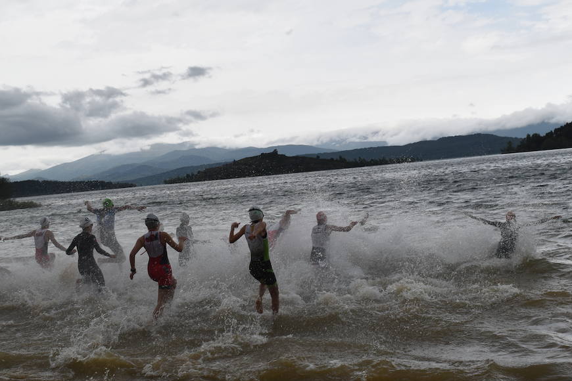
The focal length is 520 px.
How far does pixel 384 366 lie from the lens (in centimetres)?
770

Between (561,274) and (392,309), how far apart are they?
4770 millimetres

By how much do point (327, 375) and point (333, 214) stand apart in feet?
67.3

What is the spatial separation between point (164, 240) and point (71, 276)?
7.16 meters

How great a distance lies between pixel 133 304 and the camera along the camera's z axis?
1262cm

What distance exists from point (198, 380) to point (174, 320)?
3535mm

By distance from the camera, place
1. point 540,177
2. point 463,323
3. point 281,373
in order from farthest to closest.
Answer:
point 540,177
point 463,323
point 281,373

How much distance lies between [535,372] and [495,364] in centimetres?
49

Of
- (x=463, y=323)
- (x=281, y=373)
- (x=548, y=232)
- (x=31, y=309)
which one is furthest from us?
(x=548, y=232)

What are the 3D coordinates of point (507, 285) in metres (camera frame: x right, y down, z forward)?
(4.87, 2.10, 11.87)

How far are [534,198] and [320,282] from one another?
23.2 meters

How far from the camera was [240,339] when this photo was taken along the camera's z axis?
933cm

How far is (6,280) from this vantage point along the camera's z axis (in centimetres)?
1603

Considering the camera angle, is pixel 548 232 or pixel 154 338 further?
pixel 548 232

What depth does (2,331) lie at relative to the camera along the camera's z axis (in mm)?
11189

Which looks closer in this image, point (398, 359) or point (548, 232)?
point (398, 359)

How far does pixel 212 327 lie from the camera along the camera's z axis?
34.2ft

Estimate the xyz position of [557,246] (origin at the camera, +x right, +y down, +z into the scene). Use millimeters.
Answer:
(8091, 1653, 16135)

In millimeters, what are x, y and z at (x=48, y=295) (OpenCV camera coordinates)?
(-6778, 2990, 14380)

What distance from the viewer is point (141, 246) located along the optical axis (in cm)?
1041

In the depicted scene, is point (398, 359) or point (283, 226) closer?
point (398, 359)

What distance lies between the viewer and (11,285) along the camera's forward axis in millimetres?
15728

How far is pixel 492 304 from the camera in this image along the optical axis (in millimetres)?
10652
